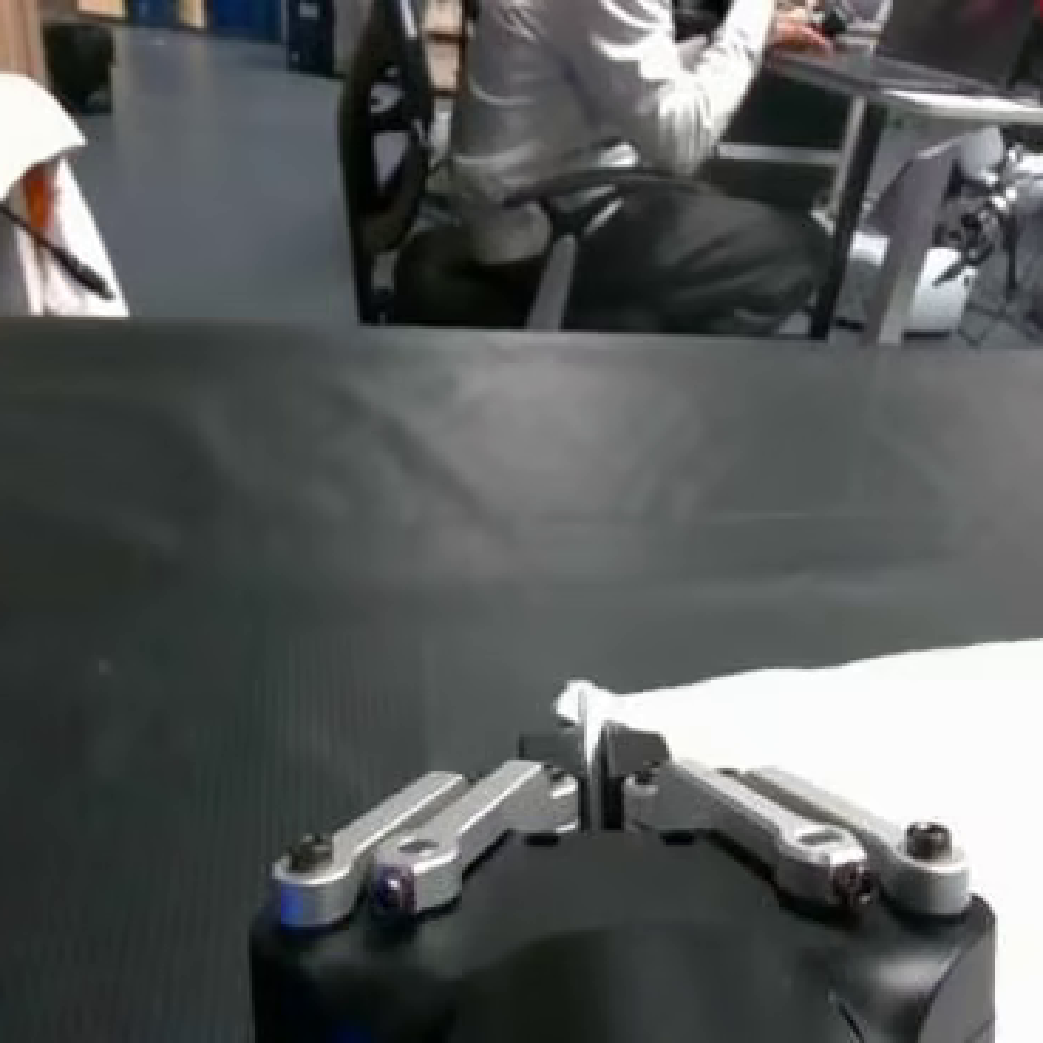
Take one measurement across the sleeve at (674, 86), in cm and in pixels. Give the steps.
True span ≈ 23.8 cm
Endpoints: (579, 86), (746, 86)
Span in the image = 746 - 579 = 167 px
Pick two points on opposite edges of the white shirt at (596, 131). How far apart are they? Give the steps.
True span ≈ 41.8 cm
Endpoints: (452, 131), (724, 131)
Span in the image = 724 - 452 = 272 px
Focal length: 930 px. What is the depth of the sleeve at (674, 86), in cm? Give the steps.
Depth = focal length · true span / span in the image = 930 · 23.8 / 167 = 132.5 cm
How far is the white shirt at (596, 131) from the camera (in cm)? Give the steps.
Depth = focal length · true span / span in the image = 930 · 41.8 / 272 = 142.9 cm
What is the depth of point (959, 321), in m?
2.801
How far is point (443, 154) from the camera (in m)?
1.493
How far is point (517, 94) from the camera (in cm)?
136.5
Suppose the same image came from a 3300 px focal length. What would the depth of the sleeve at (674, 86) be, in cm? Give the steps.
Depth = focal length · true span / span in the image = 3300 · 23.8 / 167 = 470.3 cm
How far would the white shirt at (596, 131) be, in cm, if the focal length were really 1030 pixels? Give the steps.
Depth = focal length · true span / span in the image = 1030 · 41.8 / 272 = 158.3 cm
